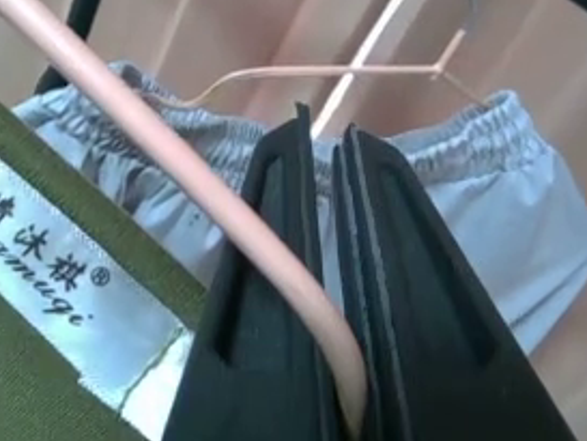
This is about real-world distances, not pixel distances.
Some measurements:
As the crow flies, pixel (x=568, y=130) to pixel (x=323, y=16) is 0.221 m.
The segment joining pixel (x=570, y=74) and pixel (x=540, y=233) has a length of 0.139 m.
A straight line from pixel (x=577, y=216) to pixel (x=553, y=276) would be 0.048 m long.
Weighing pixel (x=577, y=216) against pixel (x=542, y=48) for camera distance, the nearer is pixel (x=577, y=216).
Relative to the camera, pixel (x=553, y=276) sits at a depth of 0.451 m.
